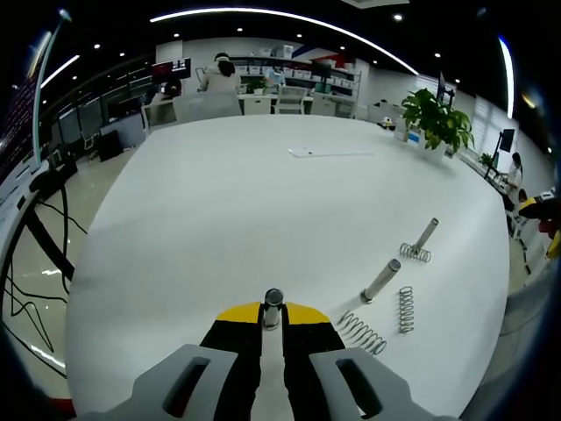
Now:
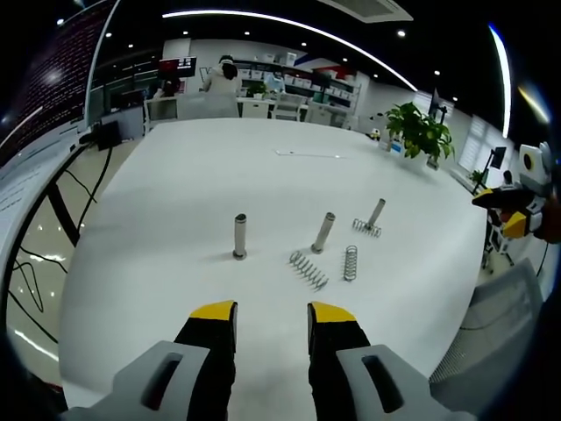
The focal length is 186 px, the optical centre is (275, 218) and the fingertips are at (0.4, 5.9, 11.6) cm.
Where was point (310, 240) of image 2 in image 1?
[357, 284]
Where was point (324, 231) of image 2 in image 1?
[382, 280]
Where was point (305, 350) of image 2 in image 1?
out of view
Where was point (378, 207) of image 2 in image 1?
[428, 229]
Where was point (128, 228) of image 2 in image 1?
[119, 281]
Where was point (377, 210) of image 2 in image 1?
[427, 233]
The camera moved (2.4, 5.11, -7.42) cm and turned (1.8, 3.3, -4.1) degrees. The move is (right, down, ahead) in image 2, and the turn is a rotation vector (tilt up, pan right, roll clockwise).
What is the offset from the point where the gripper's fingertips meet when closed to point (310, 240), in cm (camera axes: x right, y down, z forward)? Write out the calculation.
In image 1: (357, 284)
Lens distortion: too large to triangulate
Depth by eye ≈ 25.2 cm
Right of the camera = (x - centre x) * depth / focal length = (310 - 275) * 25.2 / 186 = 4.7 cm
Down from the camera = (y - centre y) * depth / focal length = (240 - 218) * 25.2 / 186 = 3.0 cm
Offset = (right, down, depth) - fingertips = (4.7, 3.0, 25.2) - (0.4, 5.9, 11.6) = (4.3, -2.9, 13.6) cm
Would closing now pinch that exact spot? no
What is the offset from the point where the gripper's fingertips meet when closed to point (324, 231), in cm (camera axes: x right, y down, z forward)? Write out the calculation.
In image 1: (382, 280)
Lens distortion: too large to triangulate
Depth by eye ≈ 21.3 cm
Right of the camera = (x - centre x) * depth / focal length = (324 - 275) * 21.3 / 186 = 5.6 cm
Down from the camera = (y - centre y) * depth / focal length = (231 - 218) * 21.3 / 186 = 1.5 cm
Offset = (right, down, depth) - fingertips = (5.6, 1.5, 21.3) - (0.4, 5.9, 11.6) = (5.2, -4.4, 9.7) cm
Would closing now pinch that exact spot? no
